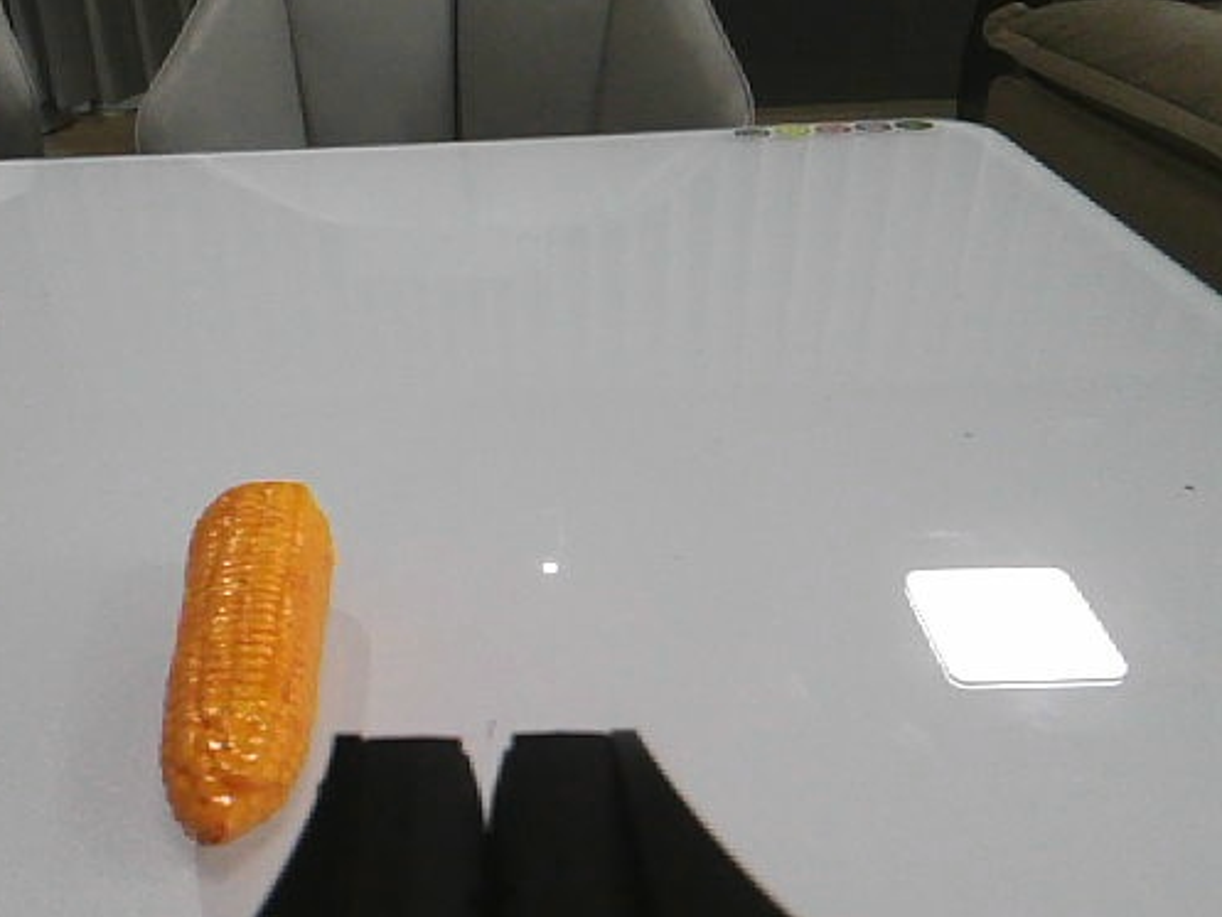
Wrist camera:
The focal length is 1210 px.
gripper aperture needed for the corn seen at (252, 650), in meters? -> 0.042 m
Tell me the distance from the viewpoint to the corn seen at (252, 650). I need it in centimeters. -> 32.3 cm
